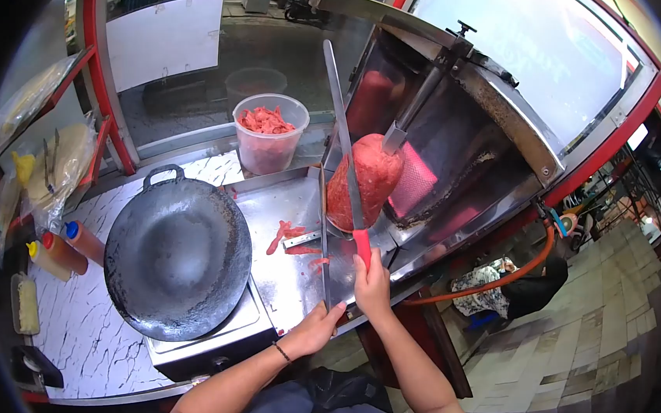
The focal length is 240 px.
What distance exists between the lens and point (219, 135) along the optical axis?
754 mm

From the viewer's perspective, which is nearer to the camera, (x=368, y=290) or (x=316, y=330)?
(x=316, y=330)

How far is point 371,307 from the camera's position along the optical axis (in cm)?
39.6

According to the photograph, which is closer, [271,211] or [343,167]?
[343,167]

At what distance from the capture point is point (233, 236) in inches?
17.35

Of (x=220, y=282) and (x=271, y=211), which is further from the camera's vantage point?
(x=271, y=211)

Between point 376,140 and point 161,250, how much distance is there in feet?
1.509

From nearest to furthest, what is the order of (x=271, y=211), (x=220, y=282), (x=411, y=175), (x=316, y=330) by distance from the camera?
(x=316, y=330)
(x=220, y=282)
(x=411, y=175)
(x=271, y=211)

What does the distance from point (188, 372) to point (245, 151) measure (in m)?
0.598

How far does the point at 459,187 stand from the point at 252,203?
50.6 cm

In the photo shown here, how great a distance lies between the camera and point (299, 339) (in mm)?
334

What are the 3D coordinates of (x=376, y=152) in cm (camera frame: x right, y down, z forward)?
(7.4, -8.9, 38.1)

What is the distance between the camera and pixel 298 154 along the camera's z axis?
836 mm

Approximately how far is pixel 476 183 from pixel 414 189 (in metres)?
0.157

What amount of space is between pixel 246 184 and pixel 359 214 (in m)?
0.378

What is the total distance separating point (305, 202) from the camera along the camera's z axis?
0.677m

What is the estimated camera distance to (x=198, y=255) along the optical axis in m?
0.406

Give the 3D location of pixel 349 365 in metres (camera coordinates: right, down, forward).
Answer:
(0.106, 0.997, 1.257)

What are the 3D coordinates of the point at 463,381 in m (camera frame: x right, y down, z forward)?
(0.431, 0.569, 0.536)

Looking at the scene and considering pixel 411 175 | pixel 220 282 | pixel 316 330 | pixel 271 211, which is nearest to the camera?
pixel 316 330

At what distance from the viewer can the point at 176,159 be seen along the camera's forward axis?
65.9 cm

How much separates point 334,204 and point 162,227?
1.195 feet

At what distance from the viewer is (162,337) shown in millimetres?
294
